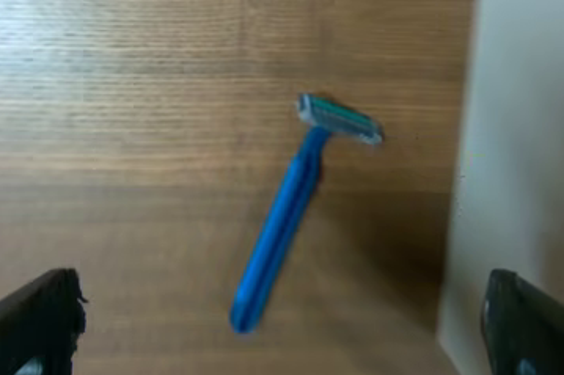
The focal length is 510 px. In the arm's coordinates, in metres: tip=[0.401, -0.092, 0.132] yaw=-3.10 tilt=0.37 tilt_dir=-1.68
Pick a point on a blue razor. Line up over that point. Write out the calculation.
Blue razor: at (332, 120)
Where the gripper would land: (267, 160)
Offset right in the picture ≈ 0.030 m
Offset up in the picture ≈ 0.019 m
Picture right, in the arm's axes = (cos(yaw), sin(yaw)) = (cos(-3.10), sin(-3.10)) = (-0.999, -0.042)
Picture up, in the arm's axes = (-sin(yaw), cos(yaw)) = (0.042, -0.999)
Move = offset right × picture right + offset up × picture up = 0.030 × (-0.999, -0.042) + 0.019 × (0.042, -0.999) = (-0.029, -0.020) m
New position = tip + move = (0.401, -0.092) + (-0.029, -0.020) = (0.372, -0.112) m
Distance to move = √((-0.029)² + (-0.020)²) = 0.035 m
Already lined up (within 0.02 m)? 0.035 ≥ 0.02, so no
